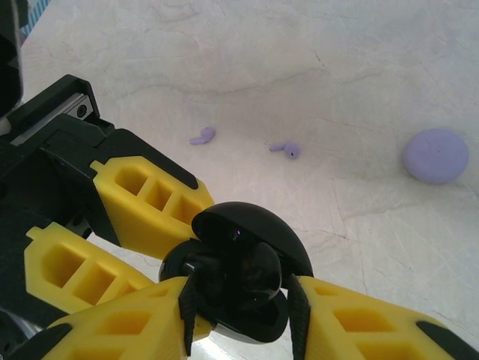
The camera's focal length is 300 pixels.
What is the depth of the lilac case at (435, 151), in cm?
26.2
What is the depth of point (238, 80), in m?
0.361
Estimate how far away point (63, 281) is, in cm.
8.9
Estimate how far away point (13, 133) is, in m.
0.105
